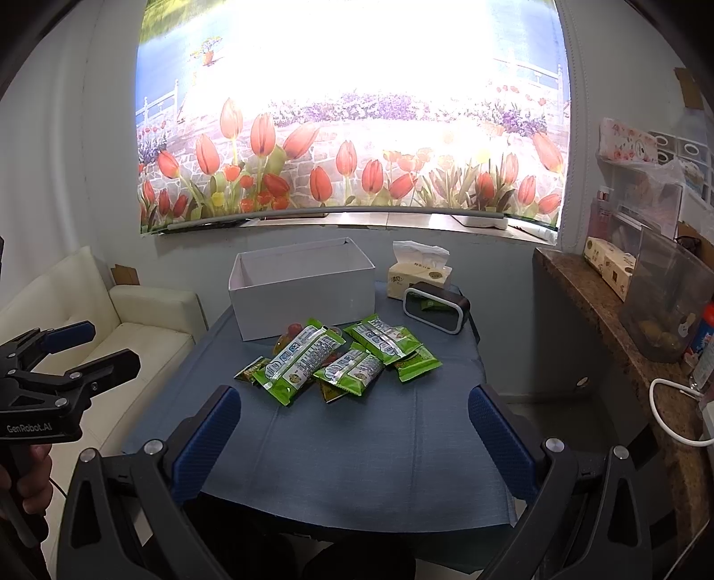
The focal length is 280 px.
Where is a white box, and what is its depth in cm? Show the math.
Position in the image: (281, 287)
Endpoints: (231, 299), (374, 275)
Size in the image = √((374 − 231)² + (299 − 275)²) = 145 px
Real size ≈ 28.1 cm
Distance from the camera = focal length × real size / size in the image = 280 × 28.1 / 145 = 54.3 cm
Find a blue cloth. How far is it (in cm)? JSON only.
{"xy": [395, 457], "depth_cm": 32.1}
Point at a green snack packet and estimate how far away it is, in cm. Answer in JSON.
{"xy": [422, 361], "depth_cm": 44.6}
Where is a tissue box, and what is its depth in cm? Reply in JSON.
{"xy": [405, 275], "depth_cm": 60.9}
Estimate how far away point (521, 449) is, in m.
0.07
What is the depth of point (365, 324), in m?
0.54
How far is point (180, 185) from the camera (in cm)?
71.4
